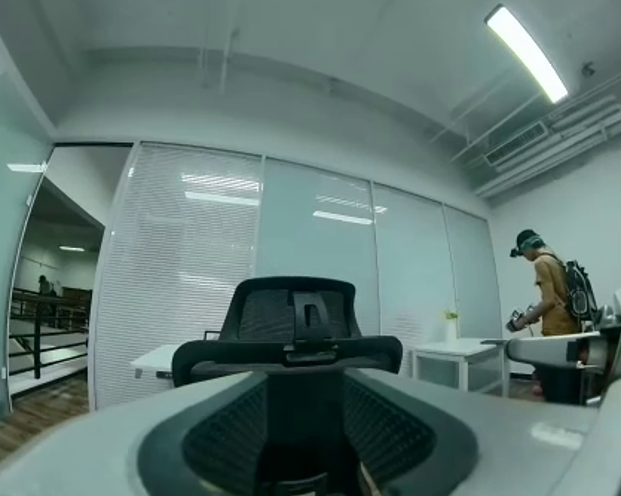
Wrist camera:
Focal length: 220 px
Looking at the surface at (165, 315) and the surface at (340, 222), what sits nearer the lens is the surface at (165, 315).
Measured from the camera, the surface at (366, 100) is 2.5 m away.
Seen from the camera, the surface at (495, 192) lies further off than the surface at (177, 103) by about 1.1 m.
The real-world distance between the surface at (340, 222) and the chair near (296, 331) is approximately 1.6 m.
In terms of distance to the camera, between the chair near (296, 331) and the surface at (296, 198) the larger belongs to the surface at (296, 198).
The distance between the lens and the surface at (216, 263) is 1.5 m.
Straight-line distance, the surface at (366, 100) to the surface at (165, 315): 3.0 m.
